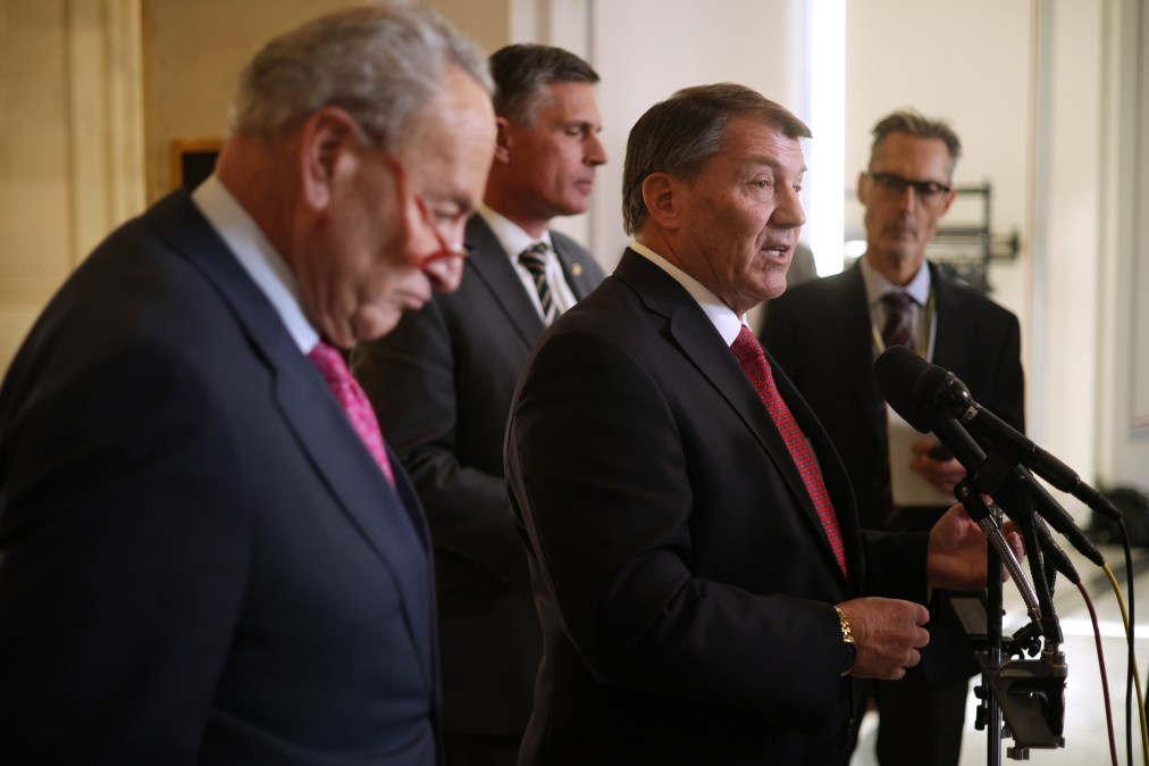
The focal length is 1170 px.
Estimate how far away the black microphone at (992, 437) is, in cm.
146.8
